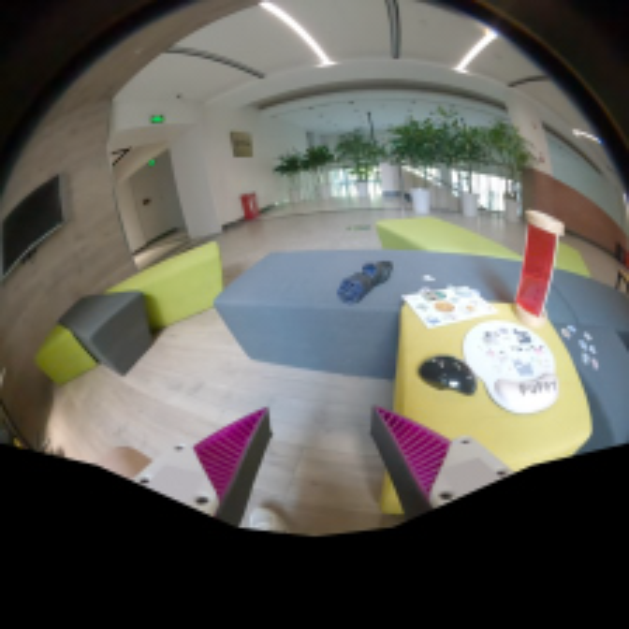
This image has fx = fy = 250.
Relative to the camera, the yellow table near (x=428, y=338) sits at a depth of 443 millimeters.
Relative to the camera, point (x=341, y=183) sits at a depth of 5666 millimeters.
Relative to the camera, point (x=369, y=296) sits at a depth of 703 millimeters.
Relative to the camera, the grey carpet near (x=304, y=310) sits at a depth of 738 millimeters.
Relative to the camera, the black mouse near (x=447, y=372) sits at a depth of 331 millimeters.
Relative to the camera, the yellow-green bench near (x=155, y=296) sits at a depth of 1360 millimeters.
